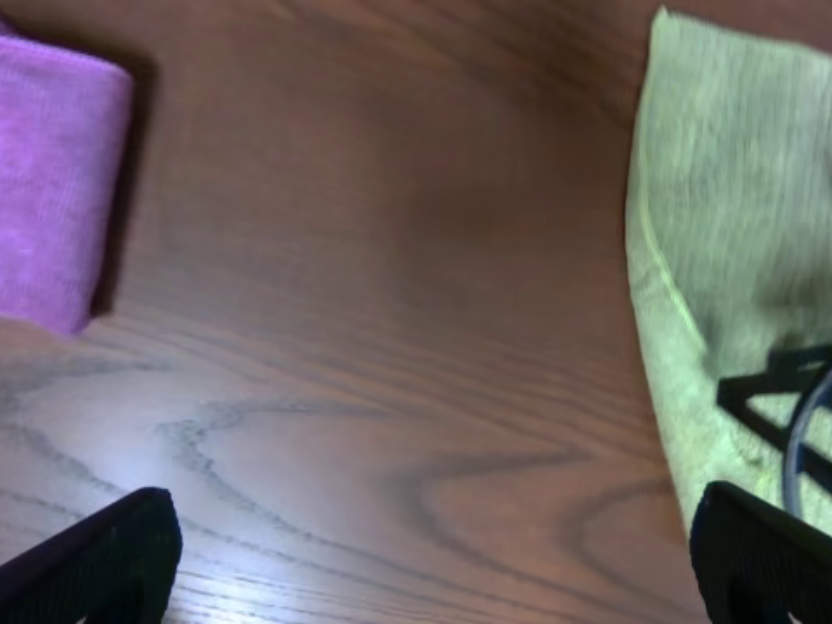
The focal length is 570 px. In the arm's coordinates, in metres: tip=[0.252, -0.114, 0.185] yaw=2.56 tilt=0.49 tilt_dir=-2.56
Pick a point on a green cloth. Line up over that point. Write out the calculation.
Green cloth: at (805, 148)
Where the gripper would land: (346, 375)
Offset right in the picture ≈ 0.265 m
Offset up in the picture ≈ 0.130 m
Picture right, in the arm's axes = (cos(yaw), sin(yaw)) = (cos(2.56), sin(2.56)) = (-0.836, 0.549)
Picture up, in the arm's axes = (-sin(yaw), cos(yaw)) = (-0.549, -0.836)
Move = offset right × picture right + offset up × picture up = 0.265 × (-0.836, 0.549) + 0.130 × (-0.549, -0.836) = (-0.293, 0.037) m
New position = tip + move = (0.252, -0.114) + (-0.293, 0.037) = (-0.041, -0.077) m
Distance to move = √((-0.293)² + 0.037²) = 0.295 m
Lined up already (within 0.02 m)? 0.295 ≥ 0.02, so no
